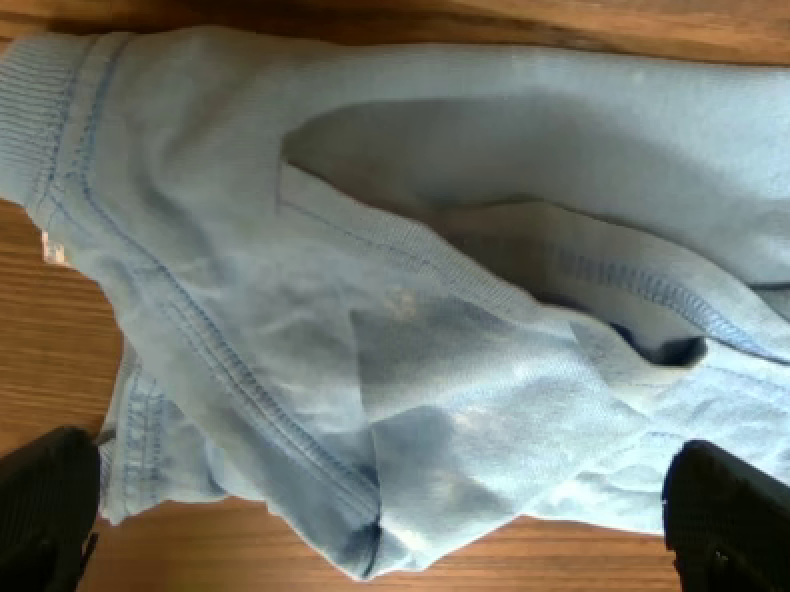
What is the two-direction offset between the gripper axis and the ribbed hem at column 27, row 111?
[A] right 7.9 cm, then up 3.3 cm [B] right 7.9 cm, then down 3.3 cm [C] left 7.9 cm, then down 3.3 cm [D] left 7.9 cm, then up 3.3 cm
[D]

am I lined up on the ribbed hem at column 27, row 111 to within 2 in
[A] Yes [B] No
[B]

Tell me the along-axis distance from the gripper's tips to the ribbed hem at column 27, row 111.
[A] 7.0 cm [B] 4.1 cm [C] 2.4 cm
[A]

